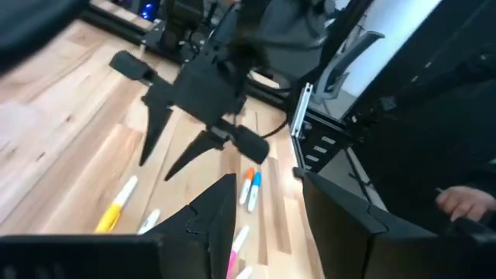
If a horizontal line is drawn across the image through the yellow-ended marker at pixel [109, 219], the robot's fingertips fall above it.
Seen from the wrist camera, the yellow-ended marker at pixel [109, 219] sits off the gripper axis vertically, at 12.3 centimetres down.
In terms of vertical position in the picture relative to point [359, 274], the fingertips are further up.
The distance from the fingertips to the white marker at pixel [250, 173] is 34.9 centimetres.
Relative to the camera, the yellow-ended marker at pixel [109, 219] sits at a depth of 28.1 centimetres.
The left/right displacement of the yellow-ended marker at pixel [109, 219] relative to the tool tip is 16.8 centimetres to the left.
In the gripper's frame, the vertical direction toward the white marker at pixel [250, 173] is down.
